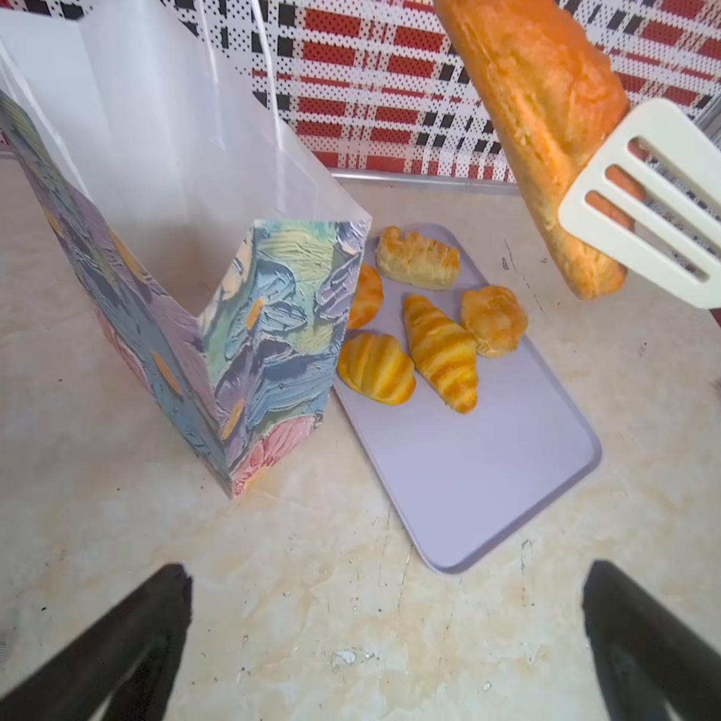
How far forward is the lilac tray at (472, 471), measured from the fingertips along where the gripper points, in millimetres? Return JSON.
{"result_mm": 278}
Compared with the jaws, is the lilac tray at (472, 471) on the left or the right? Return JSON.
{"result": "right"}
